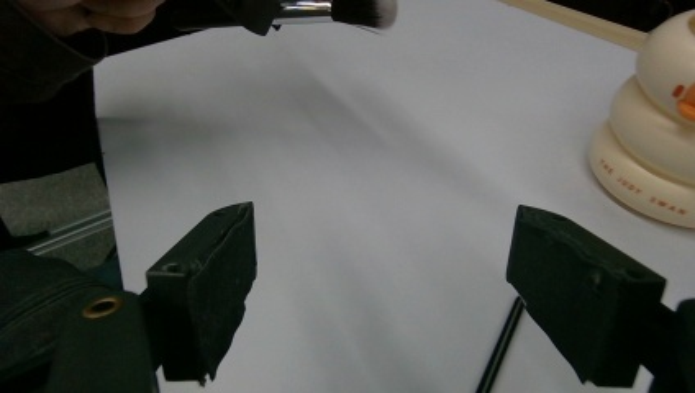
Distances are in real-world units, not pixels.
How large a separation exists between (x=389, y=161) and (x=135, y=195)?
0.202 metres

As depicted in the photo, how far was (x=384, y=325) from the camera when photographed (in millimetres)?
194

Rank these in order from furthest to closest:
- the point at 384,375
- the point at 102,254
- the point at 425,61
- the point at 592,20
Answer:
the point at 102,254 → the point at 592,20 → the point at 425,61 → the point at 384,375

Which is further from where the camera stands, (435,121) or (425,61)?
(425,61)

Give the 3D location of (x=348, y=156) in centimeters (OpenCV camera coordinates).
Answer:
(0.1, -3.3, 29.0)

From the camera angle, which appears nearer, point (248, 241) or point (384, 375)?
point (248, 241)

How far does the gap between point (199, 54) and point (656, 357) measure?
48.9cm

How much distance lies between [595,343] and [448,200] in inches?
7.16

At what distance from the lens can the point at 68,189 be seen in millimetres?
1210

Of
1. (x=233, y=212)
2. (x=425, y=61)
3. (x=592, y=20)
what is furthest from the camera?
(x=592, y=20)

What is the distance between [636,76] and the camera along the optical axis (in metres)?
0.201

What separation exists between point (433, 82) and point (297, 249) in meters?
0.223

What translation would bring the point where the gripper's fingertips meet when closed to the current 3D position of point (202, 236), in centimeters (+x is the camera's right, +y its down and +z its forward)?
(-4.1, 0.2, -3.3)

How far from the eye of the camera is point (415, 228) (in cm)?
23.6

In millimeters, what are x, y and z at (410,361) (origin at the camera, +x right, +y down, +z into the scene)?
(32, 84, 180)

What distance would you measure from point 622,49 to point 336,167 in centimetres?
32.5

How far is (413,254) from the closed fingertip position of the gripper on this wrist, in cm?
11.8

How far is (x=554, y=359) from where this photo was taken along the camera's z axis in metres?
0.174

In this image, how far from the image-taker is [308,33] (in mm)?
452

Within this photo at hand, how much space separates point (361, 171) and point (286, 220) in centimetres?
7.0

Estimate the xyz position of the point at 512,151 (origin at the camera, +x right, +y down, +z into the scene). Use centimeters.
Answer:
(12.8, -3.5, 27.6)

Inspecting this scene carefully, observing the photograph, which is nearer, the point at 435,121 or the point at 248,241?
the point at 248,241

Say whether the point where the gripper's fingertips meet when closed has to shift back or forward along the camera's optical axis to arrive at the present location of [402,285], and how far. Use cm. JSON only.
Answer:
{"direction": "forward", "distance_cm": 9.7}

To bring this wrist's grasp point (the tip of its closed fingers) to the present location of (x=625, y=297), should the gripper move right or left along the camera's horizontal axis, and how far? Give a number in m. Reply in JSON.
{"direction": "right", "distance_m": 0.042}

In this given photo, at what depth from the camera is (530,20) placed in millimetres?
425

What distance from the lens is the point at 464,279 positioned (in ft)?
0.681

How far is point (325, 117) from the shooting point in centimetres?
32.8
